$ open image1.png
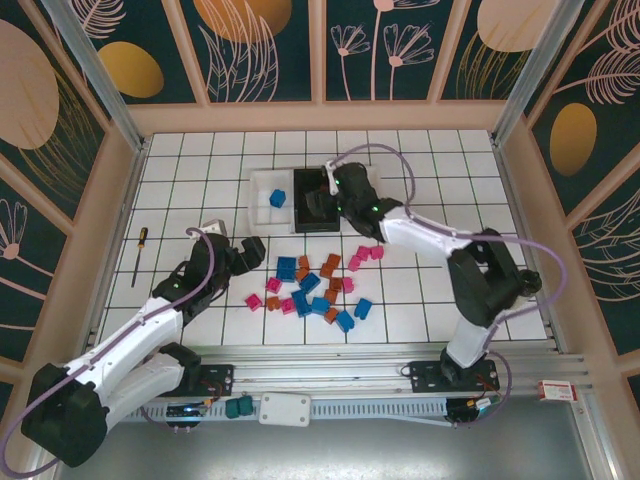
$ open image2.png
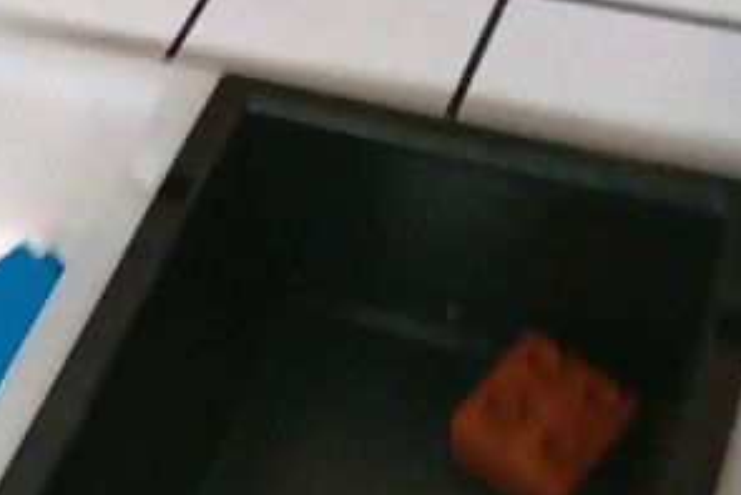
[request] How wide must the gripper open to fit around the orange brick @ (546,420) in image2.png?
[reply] 1.3 inches, roughly.
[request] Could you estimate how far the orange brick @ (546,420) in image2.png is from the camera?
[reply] Roughly 9.1 inches from the viewpoint.
